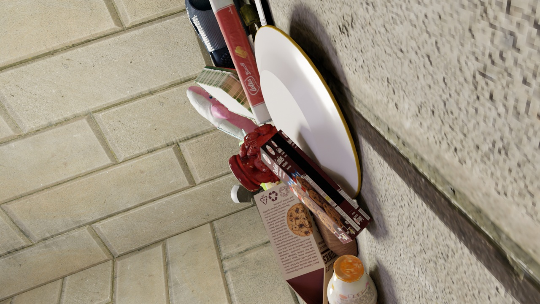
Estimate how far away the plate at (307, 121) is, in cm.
46.8
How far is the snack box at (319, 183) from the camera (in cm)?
44.5
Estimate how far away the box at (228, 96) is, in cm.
78.7
